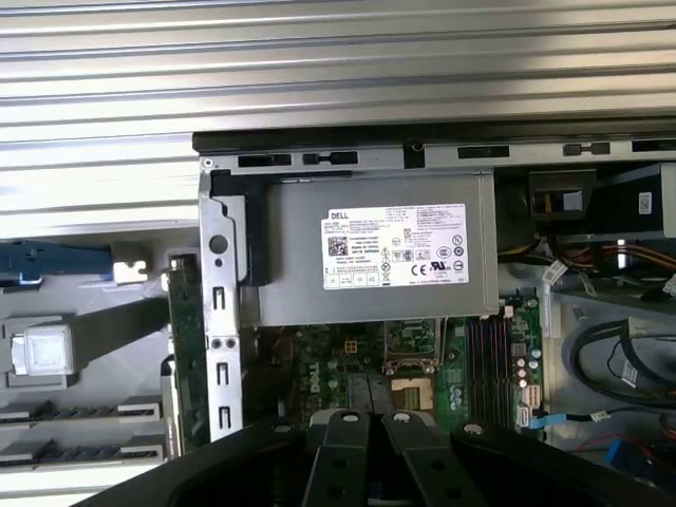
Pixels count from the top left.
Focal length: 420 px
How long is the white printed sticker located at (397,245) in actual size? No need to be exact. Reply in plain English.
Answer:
It's about 0.08m long.
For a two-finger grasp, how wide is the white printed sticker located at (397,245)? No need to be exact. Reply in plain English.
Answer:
My estimate is 0.04m.
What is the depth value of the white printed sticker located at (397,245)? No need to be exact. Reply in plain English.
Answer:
About 0.22m.
